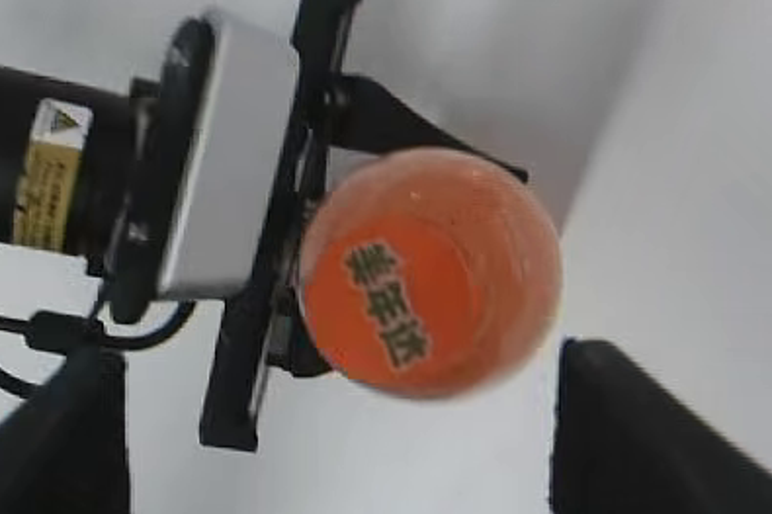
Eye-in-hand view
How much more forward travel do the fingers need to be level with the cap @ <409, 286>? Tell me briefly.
Along the tool axis, the cap @ <409, 286> sits beyond the tool tip by 4.0 centimeters.
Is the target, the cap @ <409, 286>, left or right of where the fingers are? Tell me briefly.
Compared with the jaws, the cap @ <409, 286> is off to the right.
